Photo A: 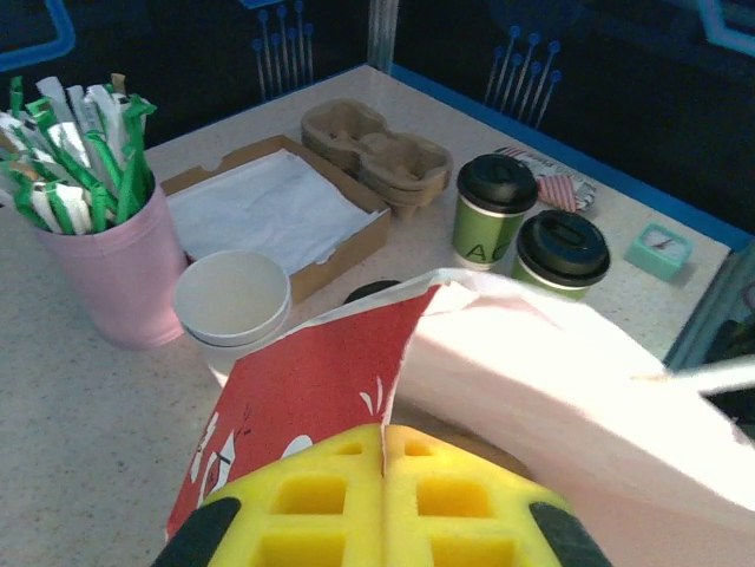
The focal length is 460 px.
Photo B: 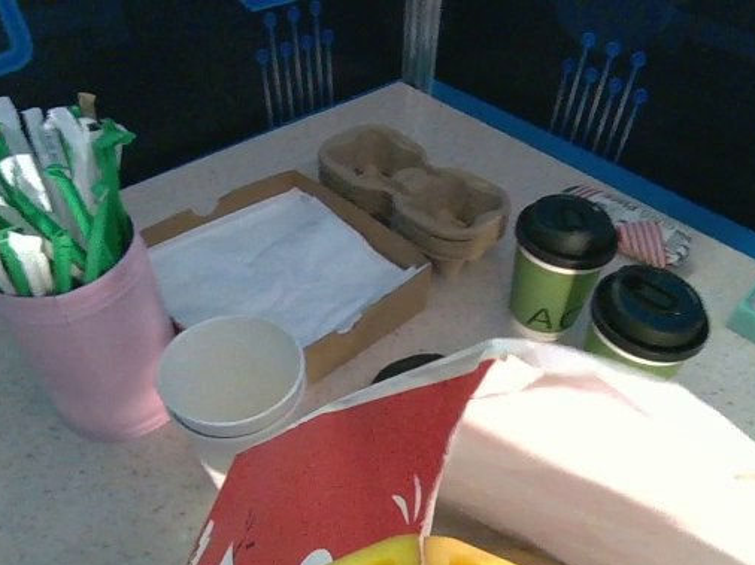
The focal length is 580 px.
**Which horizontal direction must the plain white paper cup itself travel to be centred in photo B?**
Right.

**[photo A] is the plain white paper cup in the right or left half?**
Left.

